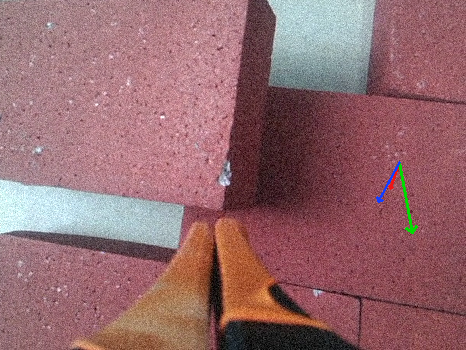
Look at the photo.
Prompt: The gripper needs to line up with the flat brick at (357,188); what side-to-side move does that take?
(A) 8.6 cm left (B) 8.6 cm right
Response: B

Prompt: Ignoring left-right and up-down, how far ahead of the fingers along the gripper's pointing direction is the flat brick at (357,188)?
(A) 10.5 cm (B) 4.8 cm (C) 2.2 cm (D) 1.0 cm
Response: A

